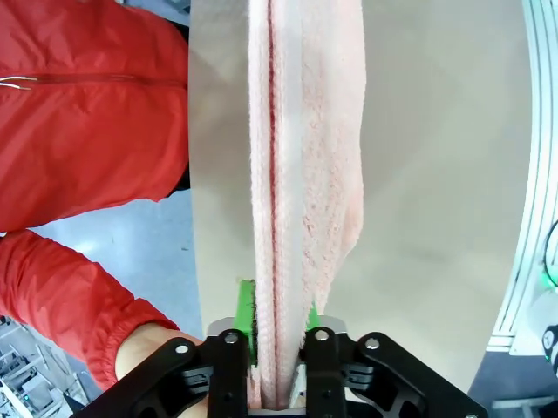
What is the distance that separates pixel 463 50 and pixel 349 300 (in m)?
0.459

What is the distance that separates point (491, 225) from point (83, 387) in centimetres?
412.0

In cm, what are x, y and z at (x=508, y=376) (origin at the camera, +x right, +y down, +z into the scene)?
(135.2, 95.7, 131.9)

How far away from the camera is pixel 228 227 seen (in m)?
0.583

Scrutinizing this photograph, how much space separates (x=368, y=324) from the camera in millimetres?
538

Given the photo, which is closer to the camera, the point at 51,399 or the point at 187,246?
the point at 187,246

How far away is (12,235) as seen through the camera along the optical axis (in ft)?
1.137

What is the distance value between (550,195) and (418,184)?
1.158 ft

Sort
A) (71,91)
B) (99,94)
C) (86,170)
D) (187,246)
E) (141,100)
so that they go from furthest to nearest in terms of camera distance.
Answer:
(187,246), (141,100), (86,170), (99,94), (71,91)

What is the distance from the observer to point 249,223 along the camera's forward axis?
567 millimetres

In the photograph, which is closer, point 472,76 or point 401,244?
point 472,76

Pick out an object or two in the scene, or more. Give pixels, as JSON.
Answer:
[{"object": "towel", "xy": [301, 174]}]

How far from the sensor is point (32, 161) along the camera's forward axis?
320 millimetres

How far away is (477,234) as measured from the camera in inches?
17.21

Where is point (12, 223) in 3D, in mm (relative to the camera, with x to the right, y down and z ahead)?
(-375, 13, 333)

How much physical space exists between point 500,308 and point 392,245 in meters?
0.242

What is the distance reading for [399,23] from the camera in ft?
1.310

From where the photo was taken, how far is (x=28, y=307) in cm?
31.2
